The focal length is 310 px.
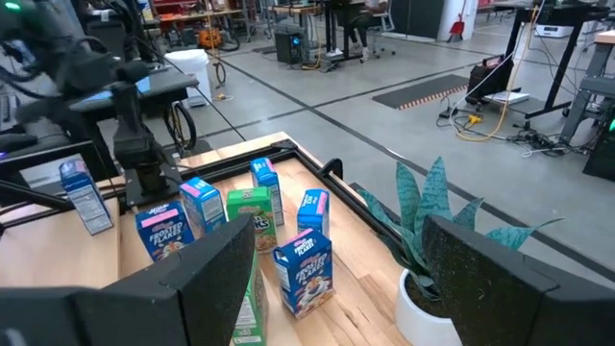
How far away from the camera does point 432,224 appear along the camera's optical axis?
99 millimetres

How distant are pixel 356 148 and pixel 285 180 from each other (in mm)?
2050

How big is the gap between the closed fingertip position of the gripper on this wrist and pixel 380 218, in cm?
24.9

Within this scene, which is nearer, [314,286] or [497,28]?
[314,286]

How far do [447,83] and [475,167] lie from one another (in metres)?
2.195

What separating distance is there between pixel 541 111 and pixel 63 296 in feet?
11.951

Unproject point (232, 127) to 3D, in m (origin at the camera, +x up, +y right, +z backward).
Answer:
(0.505, -0.844, -3.311)

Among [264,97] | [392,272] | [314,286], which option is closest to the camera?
[314,286]

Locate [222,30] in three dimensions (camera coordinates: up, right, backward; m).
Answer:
(2.942, -1.805, -6.273)

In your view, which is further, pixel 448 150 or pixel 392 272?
pixel 448 150

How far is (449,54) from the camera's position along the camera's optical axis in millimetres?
5468

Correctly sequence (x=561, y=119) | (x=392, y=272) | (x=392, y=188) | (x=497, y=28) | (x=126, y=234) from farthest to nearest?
(x=497, y=28)
(x=561, y=119)
(x=392, y=188)
(x=126, y=234)
(x=392, y=272)

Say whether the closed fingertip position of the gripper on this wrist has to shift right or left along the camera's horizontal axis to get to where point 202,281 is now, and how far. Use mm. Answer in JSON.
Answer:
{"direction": "left", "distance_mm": 34}

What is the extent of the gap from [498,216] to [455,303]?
2.140 m

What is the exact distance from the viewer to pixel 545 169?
2.302 meters

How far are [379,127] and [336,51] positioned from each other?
301.1 cm

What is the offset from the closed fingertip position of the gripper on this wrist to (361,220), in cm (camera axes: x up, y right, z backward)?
(-7.6, 9.5, -53.2)

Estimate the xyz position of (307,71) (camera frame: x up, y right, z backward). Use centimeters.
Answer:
(169.4, -4.9, -509.0)

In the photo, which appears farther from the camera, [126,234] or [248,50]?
[248,50]

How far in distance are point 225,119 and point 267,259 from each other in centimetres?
309.9

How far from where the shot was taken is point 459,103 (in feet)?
11.072

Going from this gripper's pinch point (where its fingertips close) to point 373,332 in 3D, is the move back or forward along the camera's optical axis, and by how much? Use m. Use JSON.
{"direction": "forward", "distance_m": 0.331}

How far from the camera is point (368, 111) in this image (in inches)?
136.67

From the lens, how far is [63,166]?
21.44 inches

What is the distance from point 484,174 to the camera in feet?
7.572

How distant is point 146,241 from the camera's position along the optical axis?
1.581ft

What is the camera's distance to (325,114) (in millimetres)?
3493
